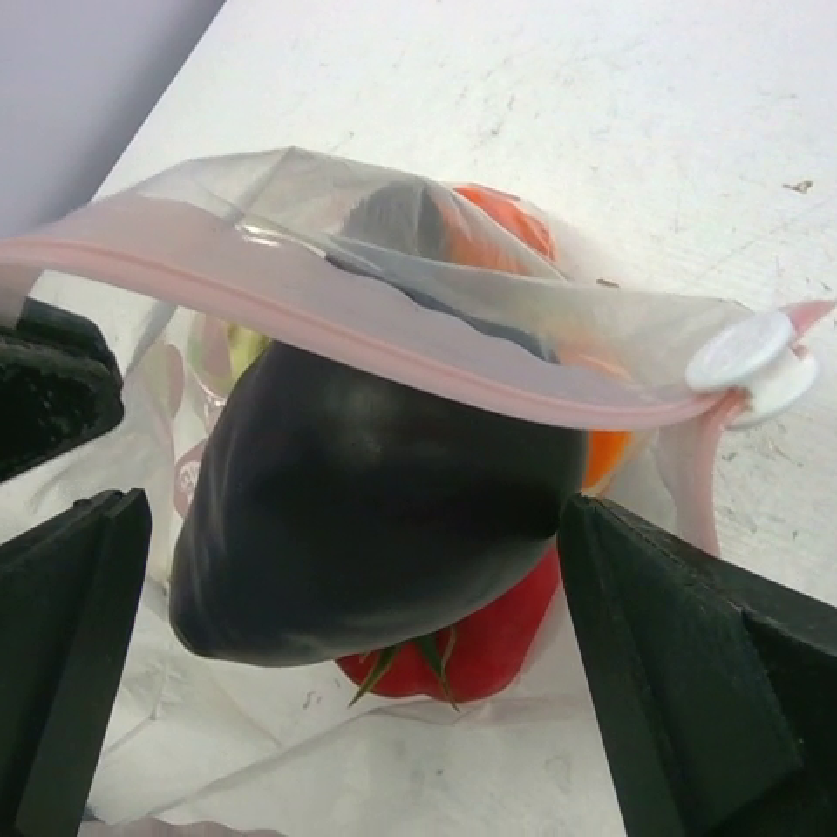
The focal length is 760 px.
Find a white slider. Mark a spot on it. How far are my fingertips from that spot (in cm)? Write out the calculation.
Where the fingertips would meet: at (352, 510), depth ≈ 14.9 cm
White slider: at (750, 361), depth ≈ 10.5 cm
Forward = object depth − fingertip depth = 10.5 − 14.9 = -4.4 cm
Right of the fingertips ≈ 5.6 cm
Down from the fingertips ≈ -2.6 cm
Straight-line distance = √(forward² + right² + down²) = √((-4.4)² + 5.6² + (-2.6)²) = 7.6 cm
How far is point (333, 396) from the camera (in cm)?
13.5
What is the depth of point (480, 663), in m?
0.23
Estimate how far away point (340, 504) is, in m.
0.14
